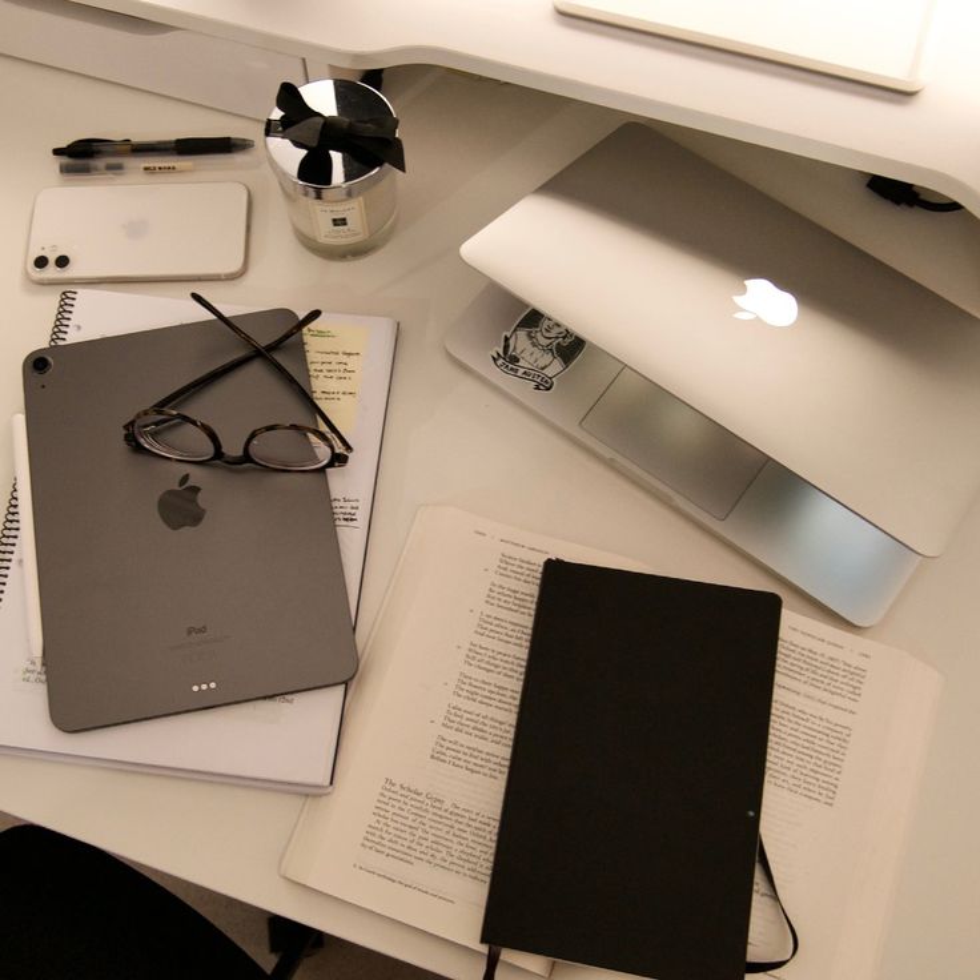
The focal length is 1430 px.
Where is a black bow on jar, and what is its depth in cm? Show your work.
Position in the image: (333, 137)
Endpoints: (266, 120), (404, 156)
Span in the image = √((404 − 266)² + (156 − 120)²) = 143 px
Physical span ≈ 8.7 cm
Distance from the camera = focal length × physical span / span in the image = 1430 × 8.7 / 143 = 87.0 cm
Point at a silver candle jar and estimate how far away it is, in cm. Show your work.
Position in the image: (336, 164)
Endpoints: (320, 81), (353, 256)
Span in the image = √((353 − 320)² + (256 − 81)²) = 178 px
Physical span ≈ 11.1 cm
Distance from the camera = focal length × physical span / span in the image = 1430 × 11.1 / 178 = 89.2 cm
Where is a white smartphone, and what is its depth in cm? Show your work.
Position in the image: (139, 232)
Endpoints: (29, 237), (245, 227)
Span in the image = √((245 − 29)² + (237 − 227)²) = 216 px
Physical span ≈ 14.8 cm
Distance from the camera = focal length × physical span / span in the image = 1430 × 14.8 / 216 = 98.0 cm
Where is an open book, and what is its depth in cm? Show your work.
Position in the image: (469, 721)
Endpoints: (346, 721), (911, 800)
Span in the image = √((911 − 346)² + (800 − 721)²) = 570 px
Physical span ≈ 33.4 cm
Distance from the camera = focal length × physical span / span in the image = 1430 × 33.4 / 570 = 83.8 cm
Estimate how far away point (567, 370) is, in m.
0.936
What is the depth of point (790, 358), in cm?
84.6
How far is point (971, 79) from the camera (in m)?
0.810
